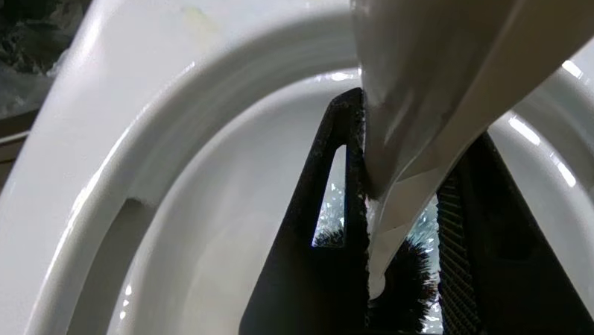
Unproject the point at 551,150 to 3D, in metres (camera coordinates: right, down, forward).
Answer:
(0.163, -0.011, 0.292)

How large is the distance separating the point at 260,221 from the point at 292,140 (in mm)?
65

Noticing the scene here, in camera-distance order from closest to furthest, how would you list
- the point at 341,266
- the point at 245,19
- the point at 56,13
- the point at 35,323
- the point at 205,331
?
1. the point at 341,266
2. the point at 35,323
3. the point at 245,19
4. the point at 205,331
5. the point at 56,13

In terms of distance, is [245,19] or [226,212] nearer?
[245,19]

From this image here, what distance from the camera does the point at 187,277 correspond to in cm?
33.1

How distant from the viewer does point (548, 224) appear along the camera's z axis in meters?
0.299

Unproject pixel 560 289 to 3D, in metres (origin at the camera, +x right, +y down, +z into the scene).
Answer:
(0.040, 0.019, 0.071)

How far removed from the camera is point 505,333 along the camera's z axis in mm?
67

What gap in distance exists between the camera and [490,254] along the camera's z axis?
7.7 cm

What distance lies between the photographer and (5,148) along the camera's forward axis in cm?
41.1

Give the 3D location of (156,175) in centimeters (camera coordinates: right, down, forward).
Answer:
(-8.0, 0.4, 28.8)

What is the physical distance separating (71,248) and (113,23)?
4.86 inches

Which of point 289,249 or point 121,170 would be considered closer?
point 289,249

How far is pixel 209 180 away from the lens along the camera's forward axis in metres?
0.324

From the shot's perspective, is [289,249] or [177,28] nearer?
[289,249]

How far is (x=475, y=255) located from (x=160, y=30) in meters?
0.239

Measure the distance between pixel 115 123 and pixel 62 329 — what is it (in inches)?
3.99

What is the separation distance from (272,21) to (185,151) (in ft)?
0.311

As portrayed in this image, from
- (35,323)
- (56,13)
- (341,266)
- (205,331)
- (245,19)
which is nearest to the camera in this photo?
(341,266)

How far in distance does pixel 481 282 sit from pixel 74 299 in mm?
228

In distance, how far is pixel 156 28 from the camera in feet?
0.896

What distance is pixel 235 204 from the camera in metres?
0.345

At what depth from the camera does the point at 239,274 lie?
1.167ft
